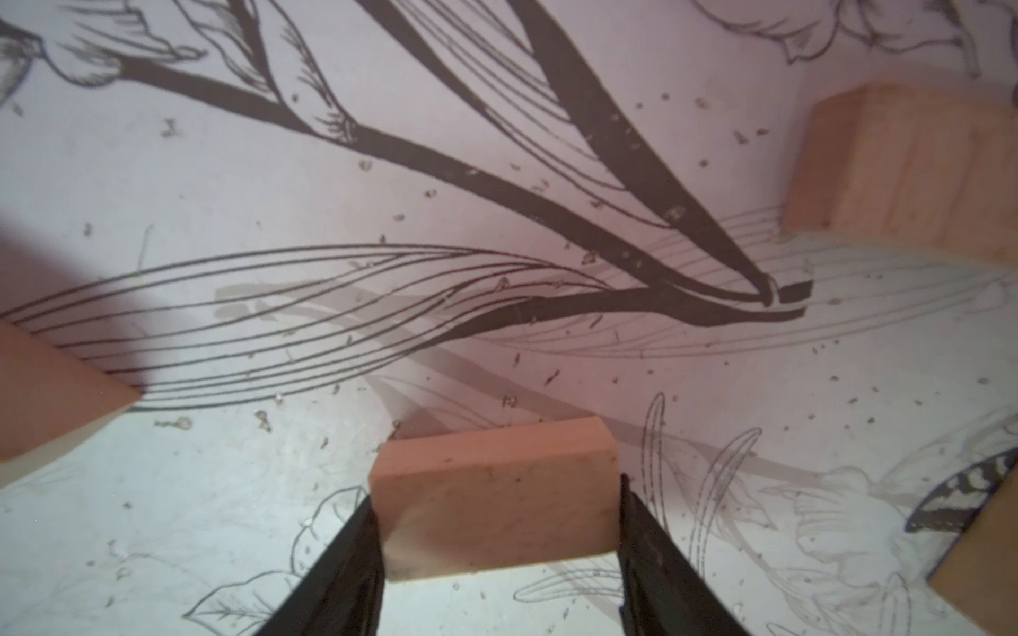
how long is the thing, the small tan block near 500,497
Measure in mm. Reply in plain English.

Based on the photo, the length of the small tan block near 500,497 is estimated at 58 mm.

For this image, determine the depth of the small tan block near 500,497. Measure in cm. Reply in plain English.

In camera coordinates, the small tan block near 500,497 has a depth of 8.5 cm.

